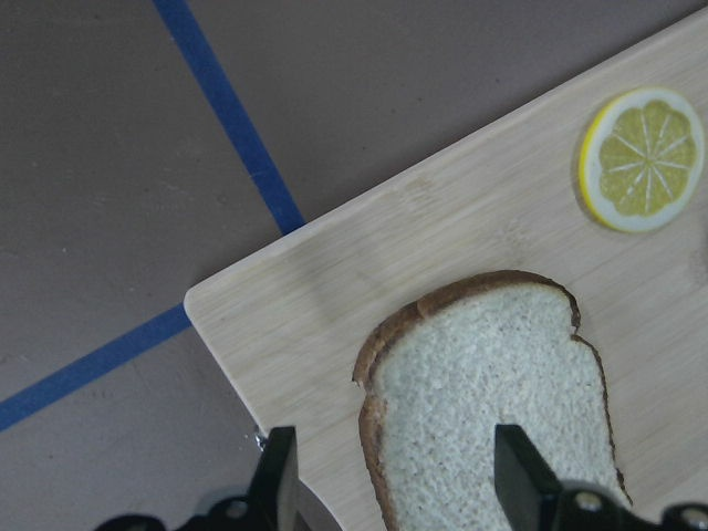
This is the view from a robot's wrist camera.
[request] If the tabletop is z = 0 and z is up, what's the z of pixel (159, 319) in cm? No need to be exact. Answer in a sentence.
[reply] Pixel (159, 319) is 0 centimeters above the tabletop.
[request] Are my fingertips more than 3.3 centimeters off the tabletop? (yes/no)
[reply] Yes
